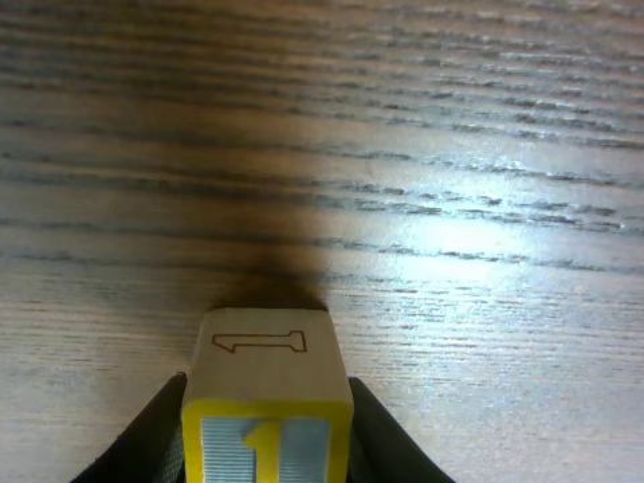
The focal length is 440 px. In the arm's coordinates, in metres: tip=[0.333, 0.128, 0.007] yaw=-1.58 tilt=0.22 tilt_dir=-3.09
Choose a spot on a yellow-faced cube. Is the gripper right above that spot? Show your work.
Yellow-faced cube: at (266, 404)
Spot straight below the gripper: (263, 338)
Offset right in the image ≈ 0.001 m
Offset up in the image ≈ 0.019 m (as if seen from straight overhead; perspective puts the point's pixel below the landing spot)
Image right, in the arm's axes = (cos(yaw), sin(yaw)) = (cos(-1.58), sin(-1.58)) = (-0.009, -1.000)
Image up, in the arm's axes = (-sin(yaw), cos(yaw)) = (1.000, -0.009)
Move = offset right × image right + offset up × image up = 0.001 × (-0.009, -1.000) + 0.019 × (1.000, -0.009) = (0.019, -0.001) m
New position = tip + move = (0.333, 0.128) + (0.019, -0.001) = (0.352, 0.127) m
Distance to move = √(0.019² + (-0.001)²) = 0.019 m
Lined up (within 0.02 m)? 0.019 < 0.02, so yes
